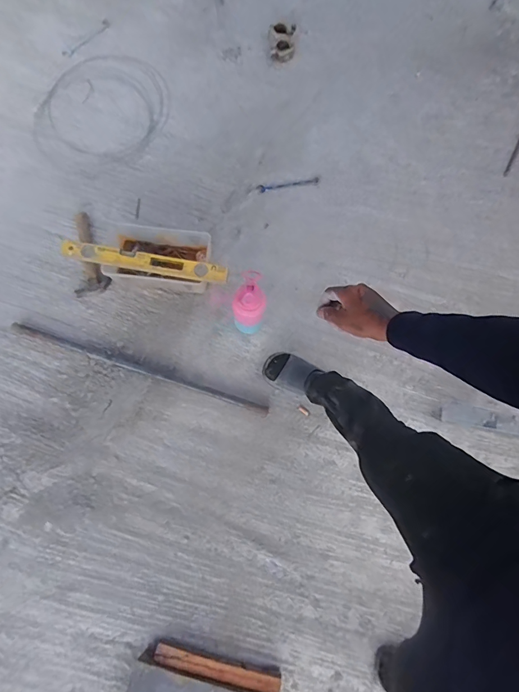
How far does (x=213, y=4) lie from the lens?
4.354 ft

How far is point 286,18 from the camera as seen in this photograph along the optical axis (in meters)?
1.279

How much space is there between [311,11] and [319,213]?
713 millimetres

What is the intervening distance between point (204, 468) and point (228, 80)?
125.1cm

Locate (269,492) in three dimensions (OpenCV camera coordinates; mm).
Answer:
(29, 407, 1069)

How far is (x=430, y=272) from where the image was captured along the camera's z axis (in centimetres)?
119.2

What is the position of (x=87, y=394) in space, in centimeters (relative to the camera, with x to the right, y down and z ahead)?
(-49.7, 13.9, 111.5)

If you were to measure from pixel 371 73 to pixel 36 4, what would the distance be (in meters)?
1.161

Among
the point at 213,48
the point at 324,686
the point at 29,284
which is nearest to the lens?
the point at 324,686

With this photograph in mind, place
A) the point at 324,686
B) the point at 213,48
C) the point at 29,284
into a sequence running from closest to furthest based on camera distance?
the point at 324,686, the point at 29,284, the point at 213,48

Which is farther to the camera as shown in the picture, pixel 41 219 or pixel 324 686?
pixel 41 219

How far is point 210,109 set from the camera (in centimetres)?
127.9

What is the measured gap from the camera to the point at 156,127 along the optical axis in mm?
1263

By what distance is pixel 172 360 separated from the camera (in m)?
1.127

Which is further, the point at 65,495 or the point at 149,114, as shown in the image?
the point at 149,114

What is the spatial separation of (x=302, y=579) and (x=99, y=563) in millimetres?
540

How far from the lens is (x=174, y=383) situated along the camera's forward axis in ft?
3.638

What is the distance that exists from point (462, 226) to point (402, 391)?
0.561 metres

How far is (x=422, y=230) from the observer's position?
120.8 centimetres

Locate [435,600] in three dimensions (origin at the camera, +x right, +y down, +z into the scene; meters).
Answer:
(0.255, 0.367, 0.558)

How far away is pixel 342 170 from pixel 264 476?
97.2cm

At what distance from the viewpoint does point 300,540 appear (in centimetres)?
104.0

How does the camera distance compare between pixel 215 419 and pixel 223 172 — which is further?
pixel 223 172
